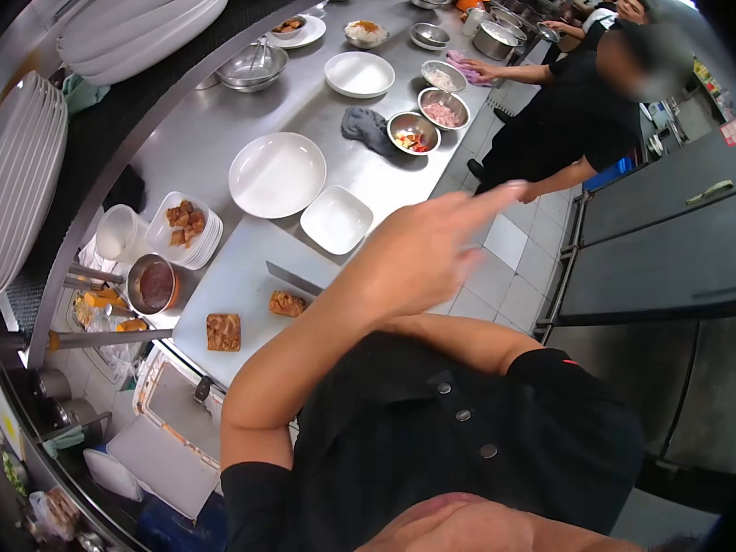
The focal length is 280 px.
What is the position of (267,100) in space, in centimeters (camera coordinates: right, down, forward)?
(-33.9, -60.4, 78.8)

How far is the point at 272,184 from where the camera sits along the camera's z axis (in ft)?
2.12

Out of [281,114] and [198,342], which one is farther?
[281,114]

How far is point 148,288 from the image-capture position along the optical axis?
1.890 ft

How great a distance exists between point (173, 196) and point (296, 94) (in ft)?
1.70

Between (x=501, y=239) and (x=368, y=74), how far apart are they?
140.4 centimetres

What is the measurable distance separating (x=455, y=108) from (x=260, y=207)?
2.263 ft

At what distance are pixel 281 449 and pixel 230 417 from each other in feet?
0.22

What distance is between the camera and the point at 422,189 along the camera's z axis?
79.1 cm

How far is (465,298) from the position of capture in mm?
1645

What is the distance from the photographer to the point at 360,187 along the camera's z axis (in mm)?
739

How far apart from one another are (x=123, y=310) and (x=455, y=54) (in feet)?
4.89

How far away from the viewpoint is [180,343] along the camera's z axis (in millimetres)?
573

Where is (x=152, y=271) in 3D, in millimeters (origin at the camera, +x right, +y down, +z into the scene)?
(-564, -14, 584)

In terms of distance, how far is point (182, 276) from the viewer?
64.5 cm

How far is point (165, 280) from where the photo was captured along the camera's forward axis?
598 millimetres

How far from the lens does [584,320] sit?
1540 millimetres

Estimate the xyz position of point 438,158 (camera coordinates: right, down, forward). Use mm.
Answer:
(215, -356, 792)

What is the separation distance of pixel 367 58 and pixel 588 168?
90.4cm
